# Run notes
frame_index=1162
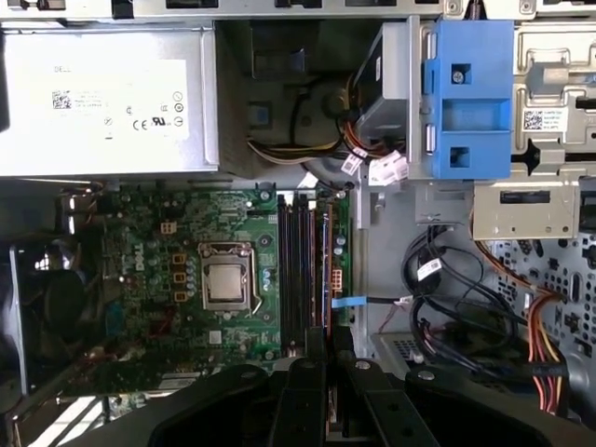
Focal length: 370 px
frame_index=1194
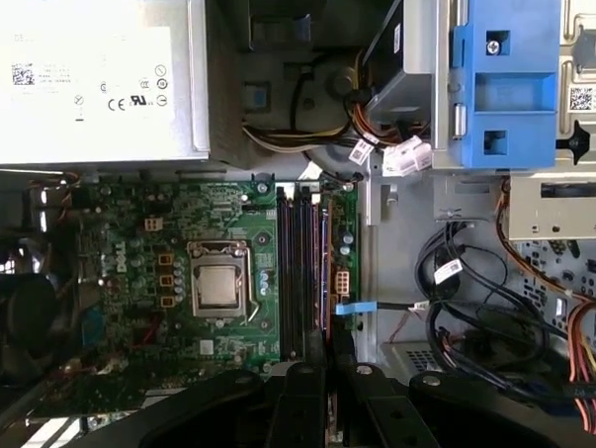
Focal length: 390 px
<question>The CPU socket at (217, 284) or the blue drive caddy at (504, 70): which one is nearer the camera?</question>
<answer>That would be the blue drive caddy.</answer>
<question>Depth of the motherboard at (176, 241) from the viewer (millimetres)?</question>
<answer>Roughly 332 millimetres from the viewpoint.</answer>
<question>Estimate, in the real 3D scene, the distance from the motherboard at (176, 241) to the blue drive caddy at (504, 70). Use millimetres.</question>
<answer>That's roughly 266 millimetres.</answer>
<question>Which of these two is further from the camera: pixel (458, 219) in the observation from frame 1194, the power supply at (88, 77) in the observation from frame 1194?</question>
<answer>The more distant is pixel (458, 219) in the observation from frame 1194.</answer>
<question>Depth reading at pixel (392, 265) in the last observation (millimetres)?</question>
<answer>Depth: 354 millimetres.</answer>
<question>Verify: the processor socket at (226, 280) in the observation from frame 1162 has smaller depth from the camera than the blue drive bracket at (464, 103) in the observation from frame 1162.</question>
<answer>No.</answer>
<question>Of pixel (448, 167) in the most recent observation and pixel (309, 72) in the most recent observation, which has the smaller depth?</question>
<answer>That's pixel (448, 167) in the most recent observation.</answer>
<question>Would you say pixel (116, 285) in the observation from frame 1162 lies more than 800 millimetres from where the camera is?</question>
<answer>No.</answer>
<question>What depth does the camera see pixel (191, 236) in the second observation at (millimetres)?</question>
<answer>Approximately 332 millimetres.</answer>
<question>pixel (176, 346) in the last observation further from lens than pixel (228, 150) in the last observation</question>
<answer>Yes.</answer>
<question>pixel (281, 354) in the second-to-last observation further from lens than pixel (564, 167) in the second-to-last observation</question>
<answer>Yes.</answer>
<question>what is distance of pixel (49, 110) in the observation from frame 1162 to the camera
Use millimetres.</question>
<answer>It's roughly 202 millimetres from the lens.</answer>
